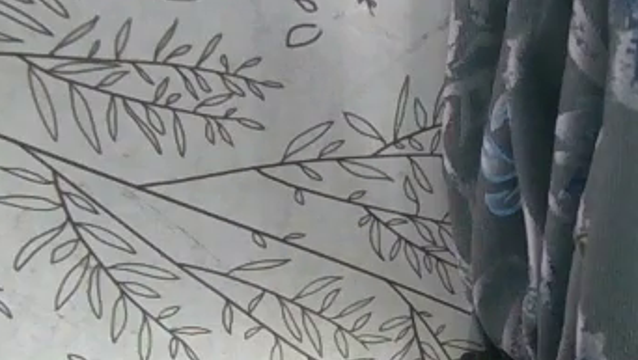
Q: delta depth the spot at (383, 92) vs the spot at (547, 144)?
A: 2.7 centimetres
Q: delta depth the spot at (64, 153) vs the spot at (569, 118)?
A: 3.6 centimetres
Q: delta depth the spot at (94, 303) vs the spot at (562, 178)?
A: 4.2 centimetres
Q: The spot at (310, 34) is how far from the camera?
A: 12.1 centimetres
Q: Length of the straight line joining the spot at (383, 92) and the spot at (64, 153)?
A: 4.5 centimetres
